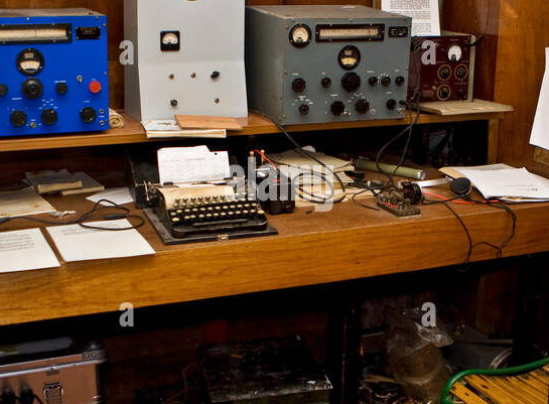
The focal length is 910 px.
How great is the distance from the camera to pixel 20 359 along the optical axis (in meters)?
2.71

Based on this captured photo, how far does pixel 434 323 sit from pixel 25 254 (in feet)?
5.29

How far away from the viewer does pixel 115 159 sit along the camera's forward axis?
318 centimetres

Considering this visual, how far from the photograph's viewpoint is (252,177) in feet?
9.02

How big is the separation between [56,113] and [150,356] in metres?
1.04

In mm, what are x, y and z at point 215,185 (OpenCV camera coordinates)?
(-178, -47, 2713)

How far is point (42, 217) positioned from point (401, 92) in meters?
1.20

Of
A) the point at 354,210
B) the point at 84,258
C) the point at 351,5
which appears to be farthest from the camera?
the point at 351,5

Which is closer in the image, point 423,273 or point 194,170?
point 194,170

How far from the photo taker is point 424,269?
9.94ft

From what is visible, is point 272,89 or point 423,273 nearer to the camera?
point 272,89

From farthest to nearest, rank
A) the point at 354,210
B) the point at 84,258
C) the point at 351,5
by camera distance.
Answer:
1. the point at 351,5
2. the point at 354,210
3. the point at 84,258

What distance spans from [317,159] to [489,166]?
2.01 ft

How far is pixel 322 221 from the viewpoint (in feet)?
8.71

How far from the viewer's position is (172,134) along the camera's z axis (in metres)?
2.70

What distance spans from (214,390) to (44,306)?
2.01 feet

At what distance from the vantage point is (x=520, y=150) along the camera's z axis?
126 inches

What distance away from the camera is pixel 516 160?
321 cm

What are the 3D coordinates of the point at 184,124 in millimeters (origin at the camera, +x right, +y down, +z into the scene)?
(-270, -233, 2741)

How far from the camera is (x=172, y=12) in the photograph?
2.74 meters

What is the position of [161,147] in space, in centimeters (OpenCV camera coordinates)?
(-36, -17, 293)

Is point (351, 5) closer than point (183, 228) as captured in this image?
No

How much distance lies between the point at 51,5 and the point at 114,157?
1.79 ft
